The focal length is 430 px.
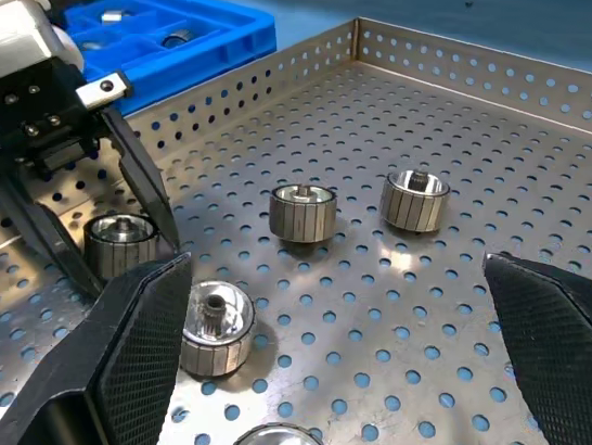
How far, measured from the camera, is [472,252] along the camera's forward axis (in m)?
0.237

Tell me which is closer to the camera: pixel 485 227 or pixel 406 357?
pixel 406 357

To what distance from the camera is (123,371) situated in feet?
0.207

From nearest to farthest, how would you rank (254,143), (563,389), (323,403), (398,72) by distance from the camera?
(563,389) < (323,403) < (254,143) < (398,72)

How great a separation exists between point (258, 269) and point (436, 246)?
0.100 meters

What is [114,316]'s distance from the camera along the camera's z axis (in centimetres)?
6.8

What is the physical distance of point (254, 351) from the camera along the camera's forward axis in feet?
0.642

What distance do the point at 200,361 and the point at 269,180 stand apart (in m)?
0.144

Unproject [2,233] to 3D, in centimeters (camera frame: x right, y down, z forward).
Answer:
(-16.6, 0.7, 23.8)

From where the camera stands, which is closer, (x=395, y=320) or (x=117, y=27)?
(x=395, y=320)

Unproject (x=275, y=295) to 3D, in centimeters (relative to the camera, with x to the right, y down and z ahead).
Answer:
(-1.0, 3.8, 22.0)

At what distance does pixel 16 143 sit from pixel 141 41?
0.257 metres

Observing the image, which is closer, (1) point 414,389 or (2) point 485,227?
(1) point 414,389

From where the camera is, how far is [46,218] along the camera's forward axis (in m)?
0.193

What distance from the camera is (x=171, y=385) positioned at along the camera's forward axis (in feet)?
0.280

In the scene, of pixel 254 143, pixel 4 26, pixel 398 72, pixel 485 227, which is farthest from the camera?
pixel 398 72

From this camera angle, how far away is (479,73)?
1.191 feet

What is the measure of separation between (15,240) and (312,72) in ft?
0.910

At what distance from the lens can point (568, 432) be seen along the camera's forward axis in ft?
0.236

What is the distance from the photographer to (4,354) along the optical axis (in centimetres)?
19.7

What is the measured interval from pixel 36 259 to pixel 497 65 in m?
0.365

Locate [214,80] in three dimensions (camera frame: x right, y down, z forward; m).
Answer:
(-0.061, -0.105, 0.320)

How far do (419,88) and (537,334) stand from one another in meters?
0.341
